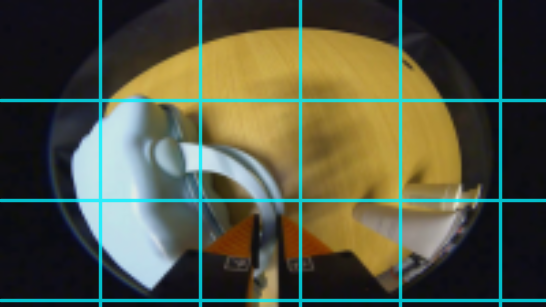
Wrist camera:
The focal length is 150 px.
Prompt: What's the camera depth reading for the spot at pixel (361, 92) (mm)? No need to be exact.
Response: 180 mm, roughly.

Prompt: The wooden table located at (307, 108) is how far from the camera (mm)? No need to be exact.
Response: 175 mm or so.

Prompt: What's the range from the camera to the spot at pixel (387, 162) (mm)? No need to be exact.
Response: 160 mm.

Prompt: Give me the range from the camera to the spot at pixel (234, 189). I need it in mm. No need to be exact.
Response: The spot at pixel (234, 189) sits about 161 mm away.

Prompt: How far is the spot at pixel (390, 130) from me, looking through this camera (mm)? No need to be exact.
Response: Maybe 168 mm.

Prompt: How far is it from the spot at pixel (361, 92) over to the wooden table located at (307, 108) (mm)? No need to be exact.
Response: 100 mm

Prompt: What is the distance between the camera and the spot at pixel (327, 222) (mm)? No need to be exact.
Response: I'd estimate 151 mm.

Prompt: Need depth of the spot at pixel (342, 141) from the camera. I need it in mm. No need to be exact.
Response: I'd say 166 mm.

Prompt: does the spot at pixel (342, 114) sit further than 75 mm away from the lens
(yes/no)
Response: Yes.

